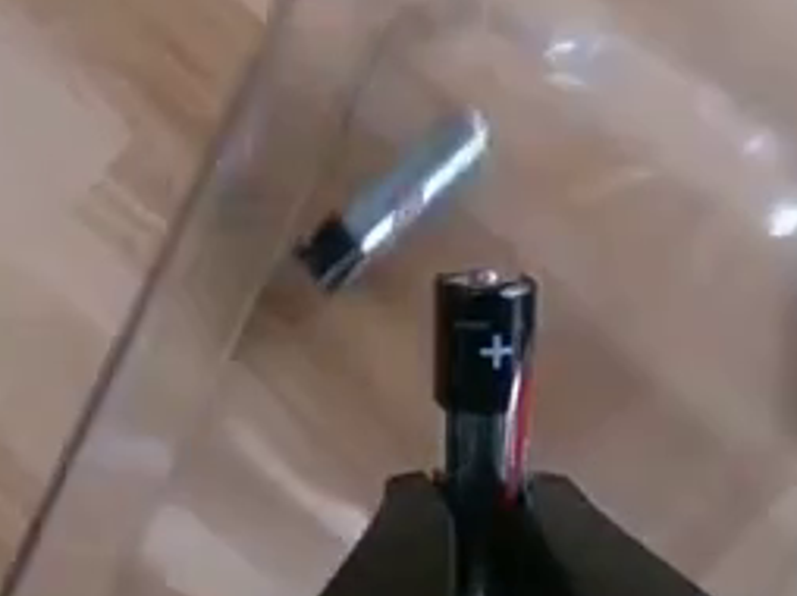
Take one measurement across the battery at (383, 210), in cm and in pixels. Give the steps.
Physical size ≈ 5.5 cm
Edges: (312, 272), (485, 122)
Apparent size = √((485 − 312)² + (272 − 122)²) = 229 px
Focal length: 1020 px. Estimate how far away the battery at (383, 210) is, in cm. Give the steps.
Depth = focal length × physical size ÷ apparent size = 1020 × 5.5 ÷ 229 = 24.5 cm
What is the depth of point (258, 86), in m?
0.236
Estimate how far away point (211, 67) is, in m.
0.235
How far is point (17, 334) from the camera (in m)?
0.236
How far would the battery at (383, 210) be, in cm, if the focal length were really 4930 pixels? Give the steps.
Depth = focal length × physical size ÷ apparent size = 4930 × 5.5 ÷ 229 = 118.4 cm
